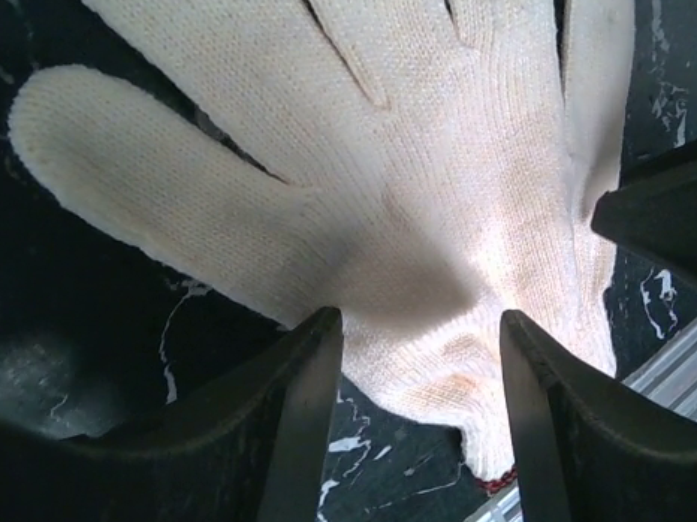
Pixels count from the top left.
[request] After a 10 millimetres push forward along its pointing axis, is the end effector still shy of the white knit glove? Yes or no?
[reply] yes
